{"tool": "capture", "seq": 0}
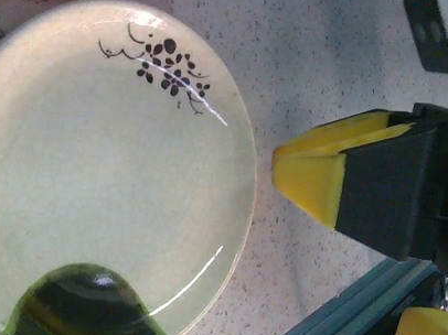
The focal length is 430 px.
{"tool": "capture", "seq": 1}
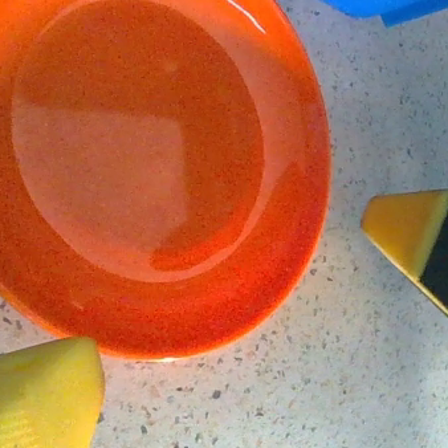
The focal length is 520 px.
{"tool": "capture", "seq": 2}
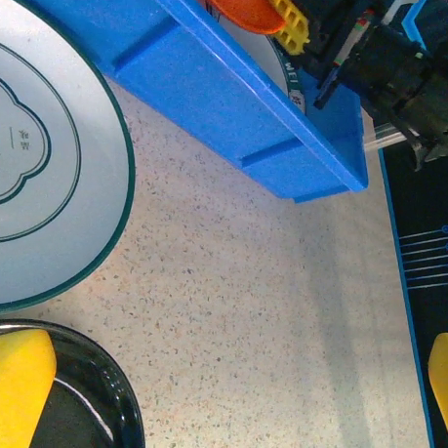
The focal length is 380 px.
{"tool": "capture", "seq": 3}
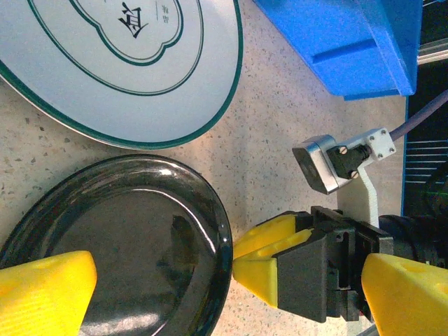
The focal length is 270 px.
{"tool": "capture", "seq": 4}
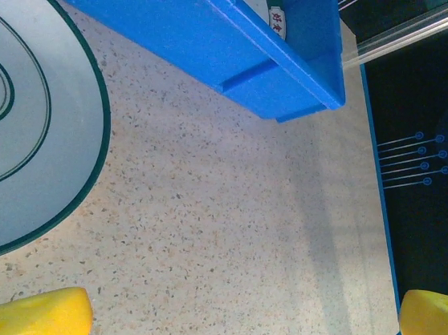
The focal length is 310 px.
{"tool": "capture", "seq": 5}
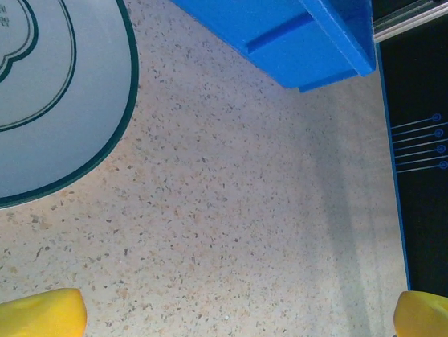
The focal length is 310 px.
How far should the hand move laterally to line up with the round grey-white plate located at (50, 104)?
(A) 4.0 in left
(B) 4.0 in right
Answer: (A) 4.0 in left
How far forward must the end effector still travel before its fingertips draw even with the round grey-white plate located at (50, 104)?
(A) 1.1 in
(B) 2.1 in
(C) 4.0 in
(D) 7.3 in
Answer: (C) 4.0 in
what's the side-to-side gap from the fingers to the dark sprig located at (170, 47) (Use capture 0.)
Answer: 0.4 in left.
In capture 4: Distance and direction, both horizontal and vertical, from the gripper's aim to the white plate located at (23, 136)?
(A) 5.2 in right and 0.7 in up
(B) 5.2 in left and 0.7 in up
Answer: (B) 5.2 in left and 0.7 in up
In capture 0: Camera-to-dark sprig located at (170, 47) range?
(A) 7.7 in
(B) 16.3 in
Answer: (A) 7.7 in
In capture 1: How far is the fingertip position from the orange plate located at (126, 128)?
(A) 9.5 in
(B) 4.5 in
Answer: (B) 4.5 in
